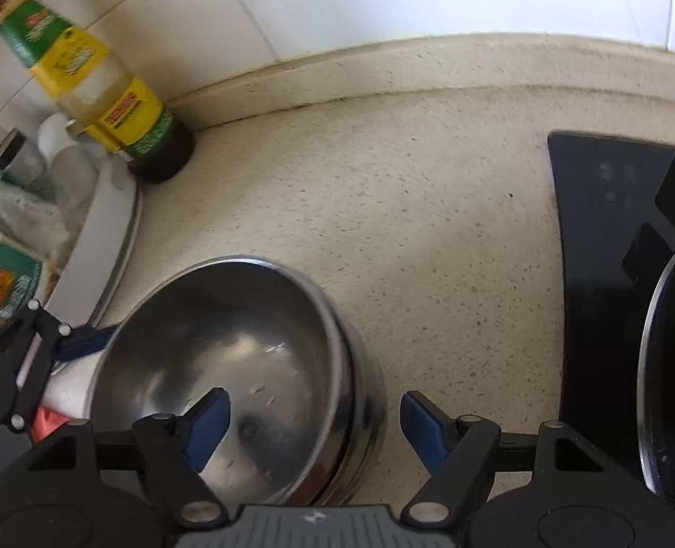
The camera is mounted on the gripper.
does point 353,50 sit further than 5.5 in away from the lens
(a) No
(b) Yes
b
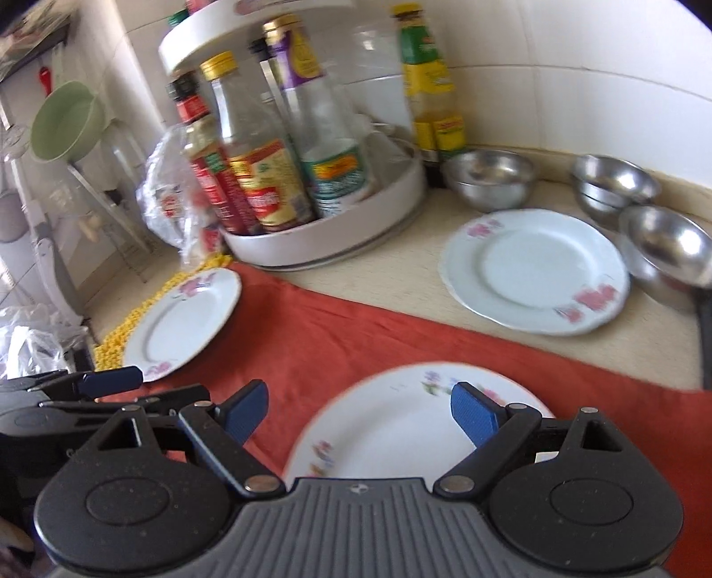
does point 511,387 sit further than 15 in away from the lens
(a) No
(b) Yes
a
